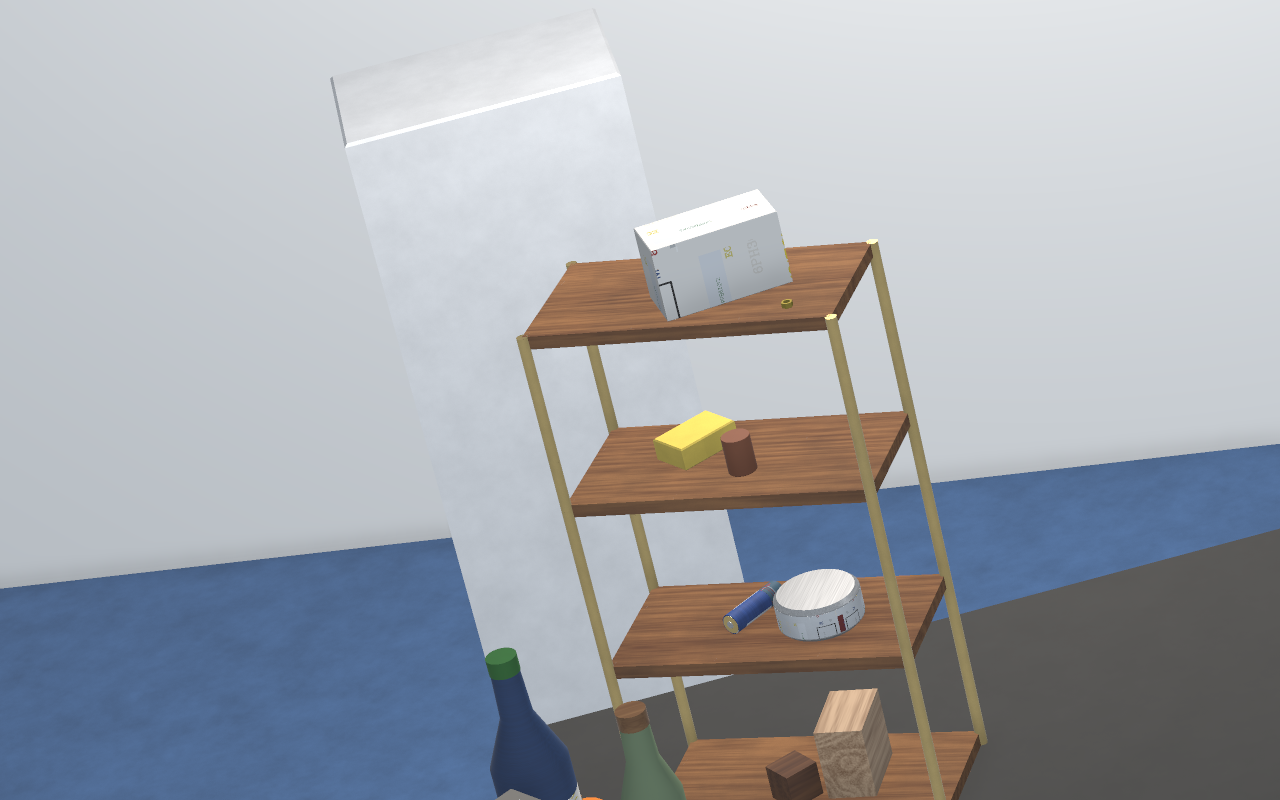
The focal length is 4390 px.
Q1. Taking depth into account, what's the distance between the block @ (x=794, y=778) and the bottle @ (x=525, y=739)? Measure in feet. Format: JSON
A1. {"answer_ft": 1}

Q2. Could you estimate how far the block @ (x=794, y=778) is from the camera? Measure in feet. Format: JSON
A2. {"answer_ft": 14}

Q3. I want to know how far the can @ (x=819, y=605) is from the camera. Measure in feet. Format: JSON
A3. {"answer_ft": 14}

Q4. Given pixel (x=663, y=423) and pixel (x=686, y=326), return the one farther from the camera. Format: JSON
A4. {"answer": "pixel (x=663, y=423)"}

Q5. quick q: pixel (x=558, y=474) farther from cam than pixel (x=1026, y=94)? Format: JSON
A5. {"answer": false}

